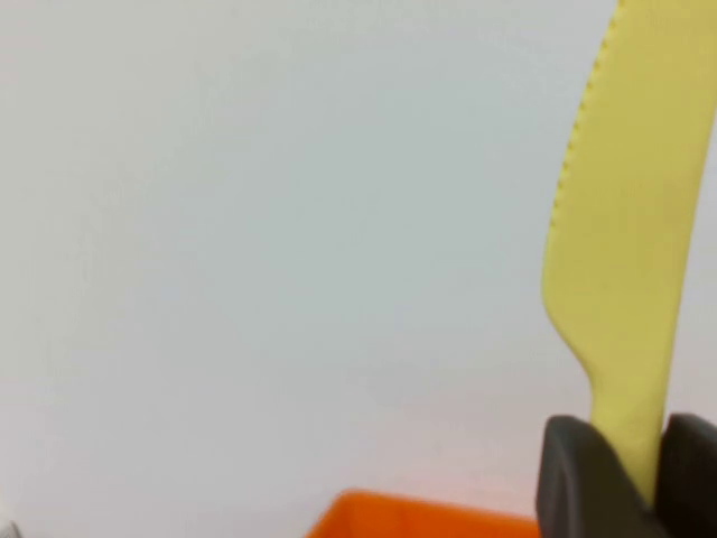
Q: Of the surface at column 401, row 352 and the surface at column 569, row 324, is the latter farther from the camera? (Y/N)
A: N
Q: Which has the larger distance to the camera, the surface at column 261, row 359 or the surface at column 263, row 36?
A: surface at column 261, row 359
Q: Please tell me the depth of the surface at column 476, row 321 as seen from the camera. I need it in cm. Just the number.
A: 32
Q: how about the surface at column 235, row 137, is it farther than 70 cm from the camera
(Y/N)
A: N
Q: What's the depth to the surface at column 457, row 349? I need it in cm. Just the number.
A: 33
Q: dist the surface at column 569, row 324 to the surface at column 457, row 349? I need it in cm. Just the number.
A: 22
